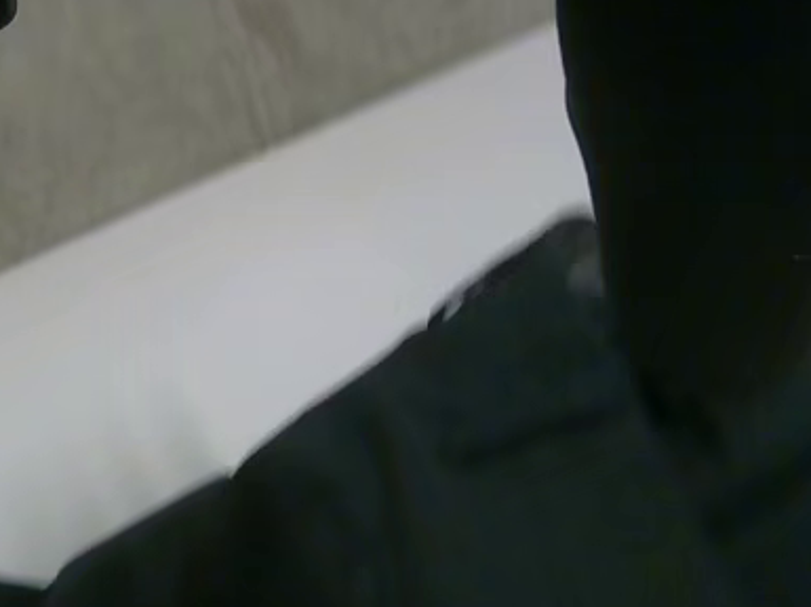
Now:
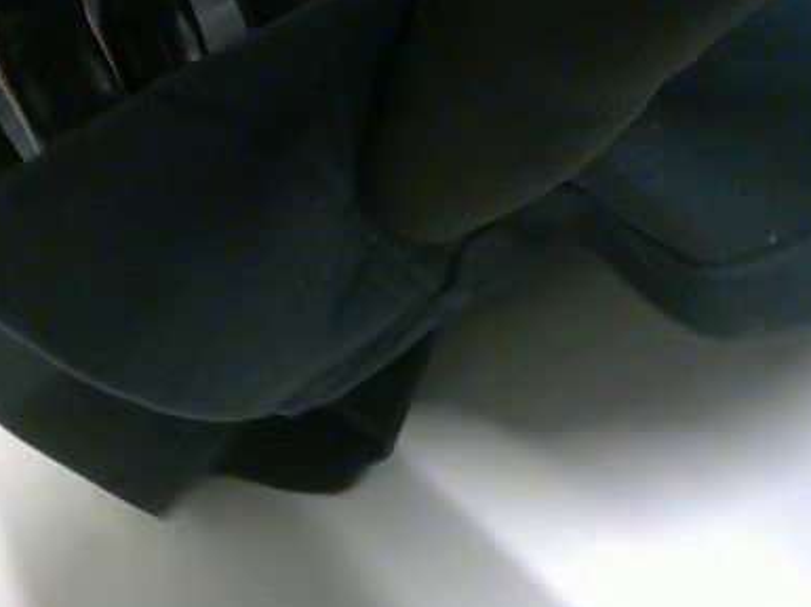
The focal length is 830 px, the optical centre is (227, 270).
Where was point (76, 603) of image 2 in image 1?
out of view
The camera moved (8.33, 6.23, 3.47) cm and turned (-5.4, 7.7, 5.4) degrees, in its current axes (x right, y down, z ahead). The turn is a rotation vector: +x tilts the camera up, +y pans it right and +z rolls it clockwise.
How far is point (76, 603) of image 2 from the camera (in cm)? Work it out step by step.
In image 1: out of view, so can't triangulate
Depth ≈ 19.6 cm
